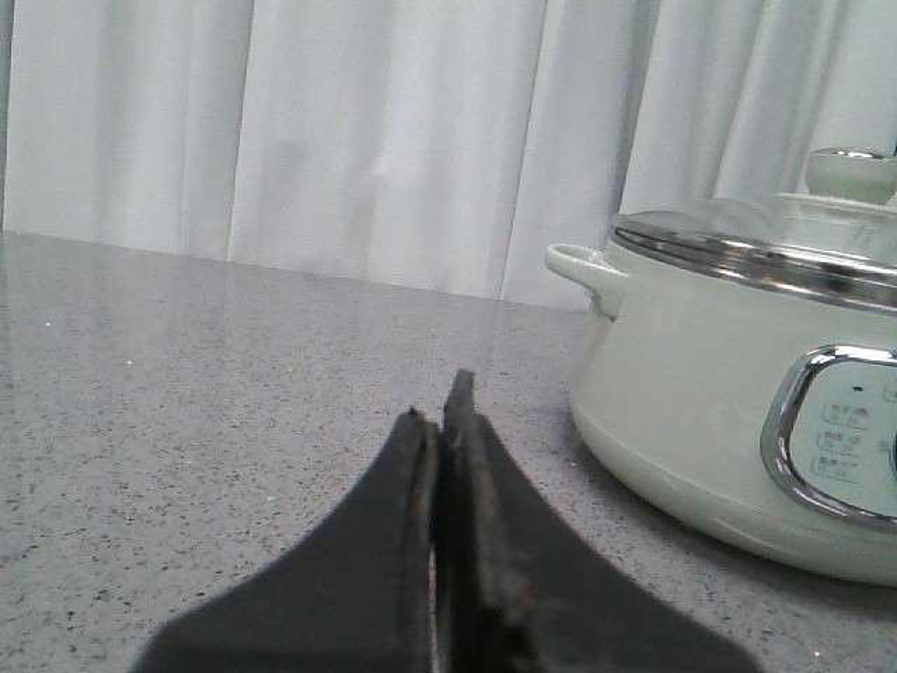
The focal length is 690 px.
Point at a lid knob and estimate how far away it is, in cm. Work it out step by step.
Pixel: (851, 174)
Edges: (848, 198), (855, 149)
Span in the image = sqrt((855 - 848)^2 + (198 - 149)^2) = 49 px
Physical span: about 2.5 cm
Depth = focal length * physical span / span in the image = 690 * 2.5 / 49 = 35.2 cm
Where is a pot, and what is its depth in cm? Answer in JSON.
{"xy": [733, 386], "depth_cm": 30.4}
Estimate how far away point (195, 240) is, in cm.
78.9
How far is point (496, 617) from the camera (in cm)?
6.5
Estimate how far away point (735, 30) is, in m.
0.721
